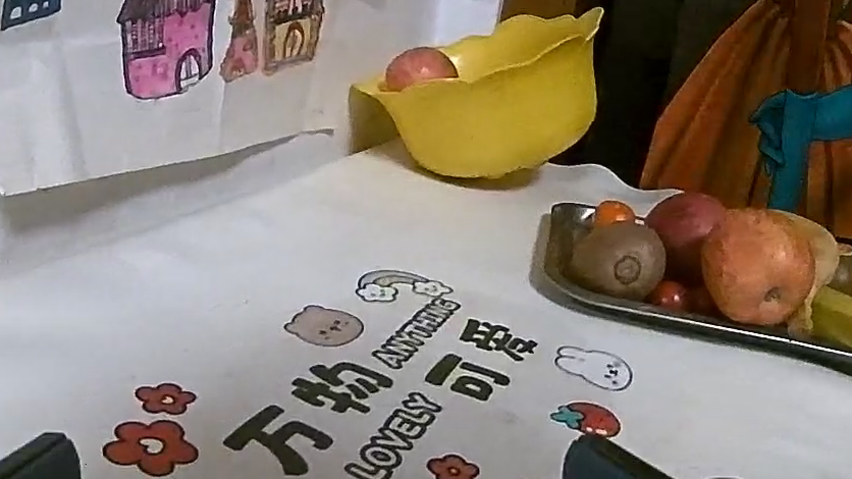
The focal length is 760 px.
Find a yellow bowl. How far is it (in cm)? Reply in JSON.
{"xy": [521, 100], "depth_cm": 55.0}
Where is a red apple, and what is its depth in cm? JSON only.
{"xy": [691, 215], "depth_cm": 42.9}
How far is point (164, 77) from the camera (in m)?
0.41
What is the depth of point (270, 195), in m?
0.53
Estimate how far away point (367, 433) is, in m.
0.28
